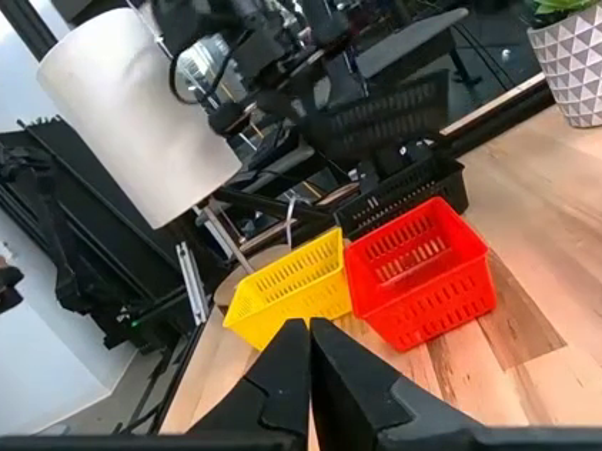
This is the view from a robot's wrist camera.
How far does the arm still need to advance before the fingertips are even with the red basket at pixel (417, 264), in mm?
Around 363 millimeters forward.

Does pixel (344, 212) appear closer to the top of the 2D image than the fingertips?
Yes.

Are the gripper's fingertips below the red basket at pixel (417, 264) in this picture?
Yes.

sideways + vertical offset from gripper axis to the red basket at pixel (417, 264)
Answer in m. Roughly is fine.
Move 0.15 meters right and 0.12 meters down.

